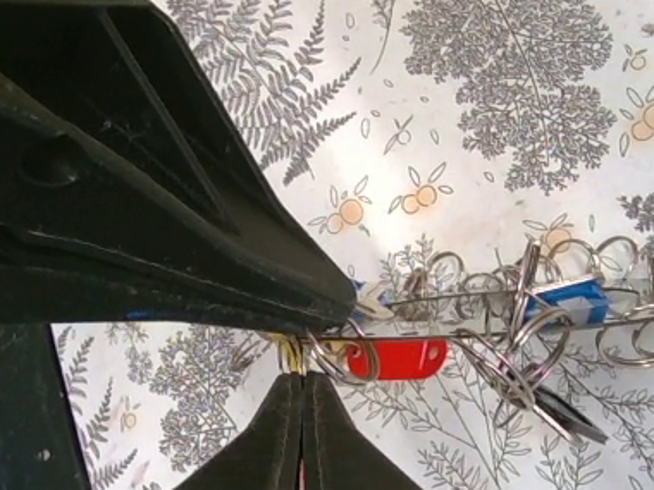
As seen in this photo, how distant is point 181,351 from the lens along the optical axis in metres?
0.347

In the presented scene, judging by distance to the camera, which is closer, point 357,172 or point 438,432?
point 438,432

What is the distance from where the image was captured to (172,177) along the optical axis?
0.430 ft

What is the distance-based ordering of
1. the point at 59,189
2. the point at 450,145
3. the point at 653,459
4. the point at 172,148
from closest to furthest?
the point at 59,189
the point at 172,148
the point at 653,459
the point at 450,145

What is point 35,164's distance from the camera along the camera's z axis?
9.5 cm

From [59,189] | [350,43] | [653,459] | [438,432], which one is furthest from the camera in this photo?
[350,43]

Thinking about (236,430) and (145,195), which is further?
(236,430)

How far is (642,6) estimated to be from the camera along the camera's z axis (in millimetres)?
283

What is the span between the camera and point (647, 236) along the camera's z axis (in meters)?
0.260

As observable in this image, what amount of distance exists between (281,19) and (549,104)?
0.153m

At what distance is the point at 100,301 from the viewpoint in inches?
4.69

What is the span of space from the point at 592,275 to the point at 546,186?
0.140 feet

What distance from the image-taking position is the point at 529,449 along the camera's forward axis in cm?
26.0

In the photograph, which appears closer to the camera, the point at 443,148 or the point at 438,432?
the point at 438,432

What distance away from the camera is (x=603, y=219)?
269mm

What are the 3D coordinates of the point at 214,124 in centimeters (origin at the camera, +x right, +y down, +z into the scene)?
(-2.5, -2.6, 15.1)

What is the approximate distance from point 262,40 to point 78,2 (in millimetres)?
261

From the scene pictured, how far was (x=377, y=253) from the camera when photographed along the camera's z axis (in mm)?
310

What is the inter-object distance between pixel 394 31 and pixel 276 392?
0.813 ft

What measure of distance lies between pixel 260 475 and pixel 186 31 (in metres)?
0.357

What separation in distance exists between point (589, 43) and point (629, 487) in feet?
0.583

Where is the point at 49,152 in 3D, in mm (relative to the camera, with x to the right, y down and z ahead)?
(-39, -13, 95)

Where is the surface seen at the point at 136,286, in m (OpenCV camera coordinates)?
(-0.034, 0.007, 0.120)
